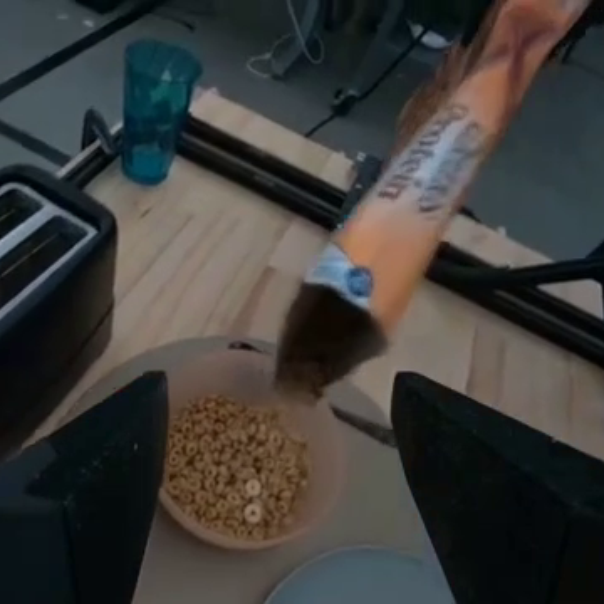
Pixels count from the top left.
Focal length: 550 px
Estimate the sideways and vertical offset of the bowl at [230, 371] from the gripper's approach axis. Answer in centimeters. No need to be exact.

2 cm left, then 18 cm down

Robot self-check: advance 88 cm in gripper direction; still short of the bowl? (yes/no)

no

